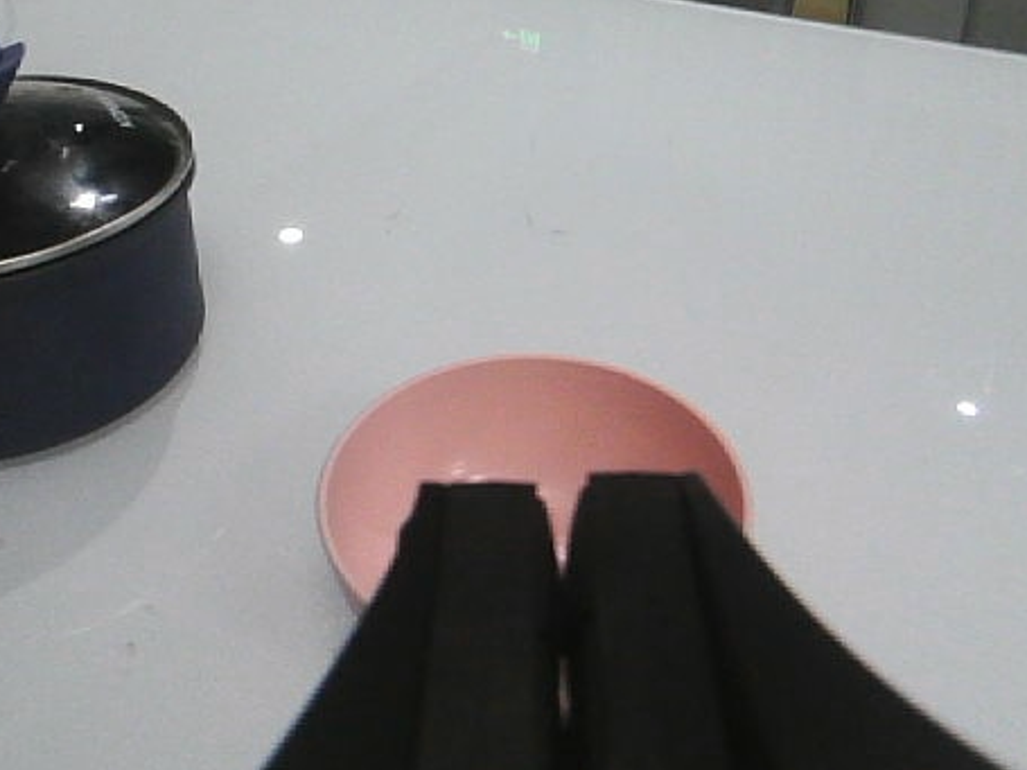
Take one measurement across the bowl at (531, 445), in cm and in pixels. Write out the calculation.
Physical size ≈ 13.6 cm
Opposite edges: (319, 504), (707, 420)
Size in pixels = √((707 - 319)² + (504 - 420)²) = 397 px
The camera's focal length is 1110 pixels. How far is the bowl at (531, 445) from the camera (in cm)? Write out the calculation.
Distance = focal length · physical size / size in pixels = 1110 · 13.6 / 397 = 38.0 cm
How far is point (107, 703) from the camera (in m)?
0.346
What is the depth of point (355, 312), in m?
0.524
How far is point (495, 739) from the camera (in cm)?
7.6
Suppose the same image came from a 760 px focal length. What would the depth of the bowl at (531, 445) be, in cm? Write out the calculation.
Distance = focal length · physical size / size in pixels = 760 · 13.6 / 397 = 26.0 cm
